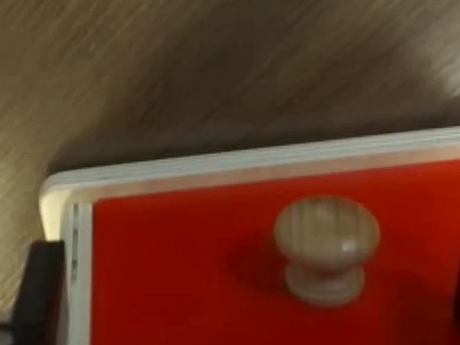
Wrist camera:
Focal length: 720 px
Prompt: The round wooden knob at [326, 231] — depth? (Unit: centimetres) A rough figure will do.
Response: 16 cm

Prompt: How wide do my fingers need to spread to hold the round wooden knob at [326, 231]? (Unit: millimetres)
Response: 22 mm

